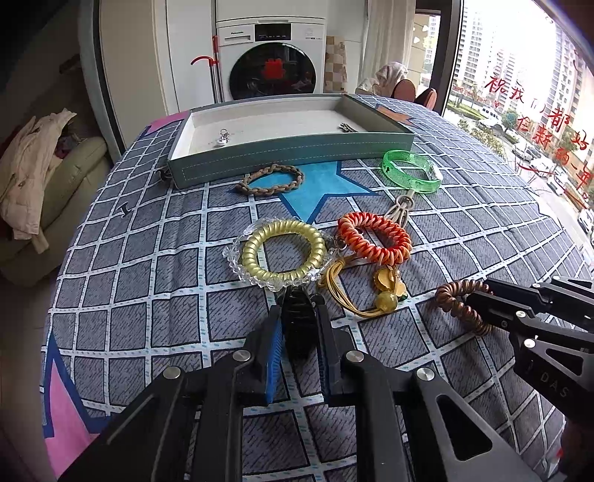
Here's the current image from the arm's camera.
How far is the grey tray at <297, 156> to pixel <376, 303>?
~16.9 cm

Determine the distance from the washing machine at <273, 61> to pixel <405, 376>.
It's about 138.0 cm.

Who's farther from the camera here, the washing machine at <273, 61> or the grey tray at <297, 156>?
The washing machine sits farther back.

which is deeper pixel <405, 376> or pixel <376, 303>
Pixel <376, 303> lies farther out.

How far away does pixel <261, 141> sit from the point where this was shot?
Around 19.8 cm.

